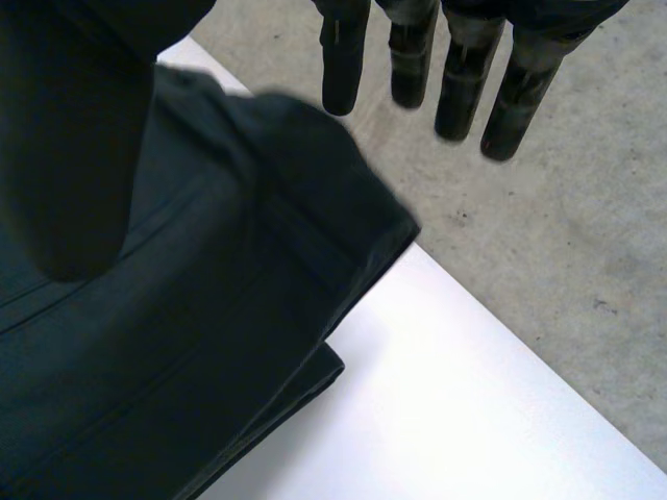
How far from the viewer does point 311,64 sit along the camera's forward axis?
2.150 ft

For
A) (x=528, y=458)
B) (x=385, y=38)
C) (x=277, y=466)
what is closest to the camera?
(x=277, y=466)

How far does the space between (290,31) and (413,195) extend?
0.335 meters

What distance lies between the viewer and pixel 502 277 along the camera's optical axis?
57.0 centimetres

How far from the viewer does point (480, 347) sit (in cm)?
50.9

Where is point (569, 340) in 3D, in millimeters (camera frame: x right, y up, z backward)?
(319, -125, -543)

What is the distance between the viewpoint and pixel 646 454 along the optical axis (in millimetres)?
522

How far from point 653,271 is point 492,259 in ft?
0.599

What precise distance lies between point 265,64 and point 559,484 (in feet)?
2.349

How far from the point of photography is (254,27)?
2.276ft

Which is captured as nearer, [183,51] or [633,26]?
[633,26]

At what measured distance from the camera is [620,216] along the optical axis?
49.2 centimetres

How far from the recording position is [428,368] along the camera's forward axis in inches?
18.22

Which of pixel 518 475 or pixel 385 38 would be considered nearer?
pixel 518 475

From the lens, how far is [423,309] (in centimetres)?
51.3

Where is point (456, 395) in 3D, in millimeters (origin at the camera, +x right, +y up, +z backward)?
(141, -165, -454)

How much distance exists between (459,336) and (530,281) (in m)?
0.138

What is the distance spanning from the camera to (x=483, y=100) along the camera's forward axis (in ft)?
1.781

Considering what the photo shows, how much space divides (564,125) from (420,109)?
18.6 centimetres

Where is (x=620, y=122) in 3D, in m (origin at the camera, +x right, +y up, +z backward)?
(0.341, 0.146, -0.477)

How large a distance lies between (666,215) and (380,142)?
0.368m

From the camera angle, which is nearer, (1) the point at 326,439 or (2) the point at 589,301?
(1) the point at 326,439

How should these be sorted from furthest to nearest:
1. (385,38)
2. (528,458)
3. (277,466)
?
1. (385,38)
2. (528,458)
3. (277,466)
